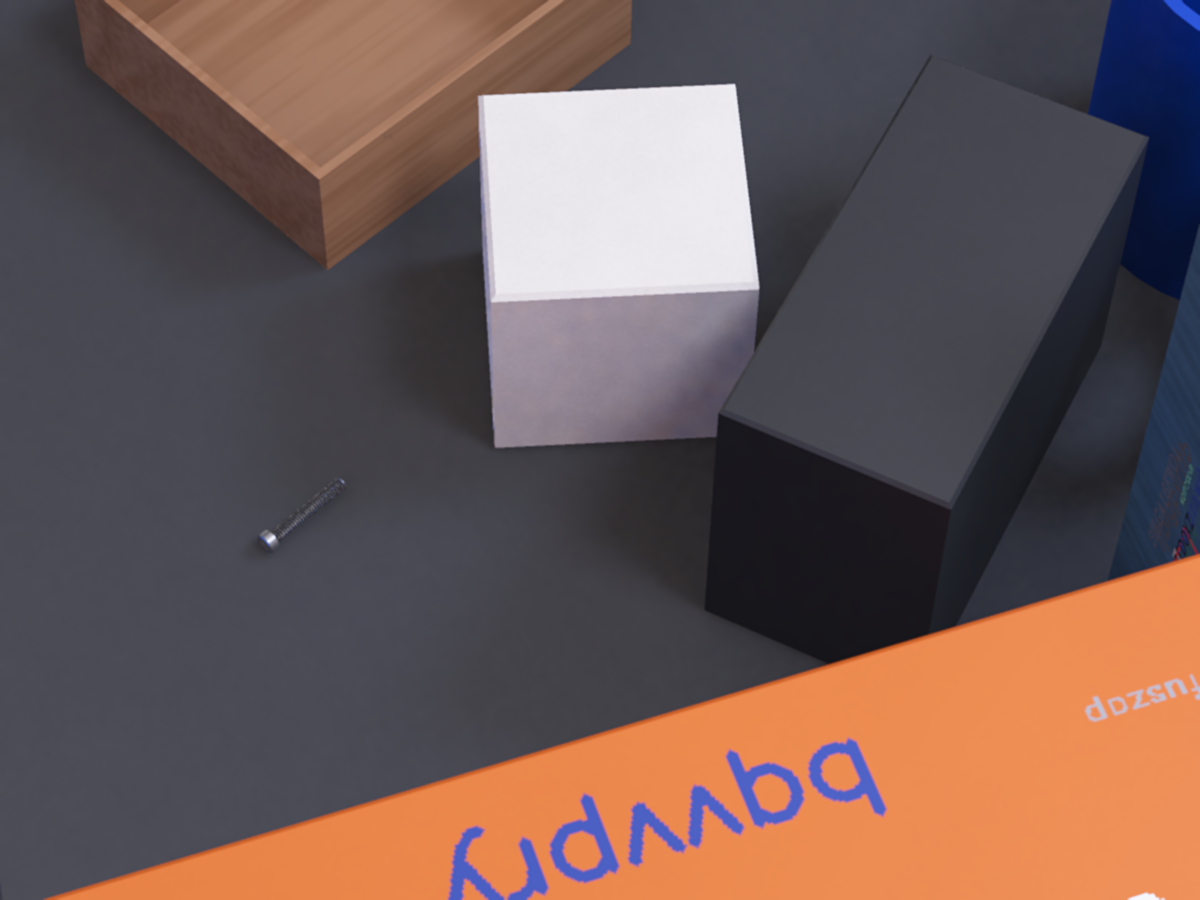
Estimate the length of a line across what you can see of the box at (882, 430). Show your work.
Physical span ≈ 12.1 cm
Edge pixels: (774, 640), (1053, 101)
Apparent span = √((1053 - 774)² + (640 - 101)²) = 607 px
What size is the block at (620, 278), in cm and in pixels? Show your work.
Physical span ≈ 7.3 cm
Edge pixels: (611, 90), (629, 440)
Apparent span = √((629 - 611)² + (440 - 90)²) = 350 px
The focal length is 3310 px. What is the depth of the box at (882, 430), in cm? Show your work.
Depth = focal length · physical span / apparent span = 3310 · 12.1 / 607 = 66.0 cm
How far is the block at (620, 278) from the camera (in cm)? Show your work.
Depth = focal length · physical span / apparent span = 3310 · 7.3 / 350 = 69.0 cm
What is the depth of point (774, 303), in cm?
71.9
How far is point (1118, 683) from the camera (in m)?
0.325
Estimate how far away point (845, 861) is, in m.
0.314
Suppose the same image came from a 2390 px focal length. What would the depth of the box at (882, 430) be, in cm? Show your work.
Depth = focal length · physical span / apparent span = 2390 · 12.1 / 607 = 47.6 cm
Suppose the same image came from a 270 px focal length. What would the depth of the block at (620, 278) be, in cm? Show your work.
Depth = focal length · physical span / apparent span = 270 · 7.3 / 350 = 5.6 cm
